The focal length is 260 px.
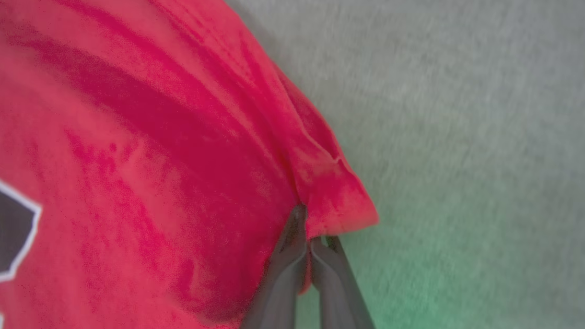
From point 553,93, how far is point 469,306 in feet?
0.26

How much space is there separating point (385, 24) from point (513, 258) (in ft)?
0.31

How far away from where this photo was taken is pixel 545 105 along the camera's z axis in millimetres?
84

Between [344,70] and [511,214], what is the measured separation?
3.00 inches

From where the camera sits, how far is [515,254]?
79 millimetres

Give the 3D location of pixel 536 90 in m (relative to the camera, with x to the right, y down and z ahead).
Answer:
(0.085, -0.026, 0.085)

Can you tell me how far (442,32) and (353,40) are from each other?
3.2 centimetres

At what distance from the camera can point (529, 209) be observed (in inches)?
3.16

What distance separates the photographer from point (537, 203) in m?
0.08

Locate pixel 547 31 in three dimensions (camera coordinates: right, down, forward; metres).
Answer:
(0.091, -0.048, 0.087)

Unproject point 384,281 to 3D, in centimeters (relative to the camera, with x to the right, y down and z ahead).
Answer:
(3.2, 4.1, 8.6)

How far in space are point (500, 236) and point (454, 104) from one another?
1.89 inches

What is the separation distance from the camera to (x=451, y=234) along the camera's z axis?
3.28 inches

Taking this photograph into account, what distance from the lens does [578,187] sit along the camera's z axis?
0.08m

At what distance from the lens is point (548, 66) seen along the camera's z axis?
8.5 centimetres

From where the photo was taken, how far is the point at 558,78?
8.4 centimetres

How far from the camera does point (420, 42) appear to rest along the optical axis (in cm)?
9.3
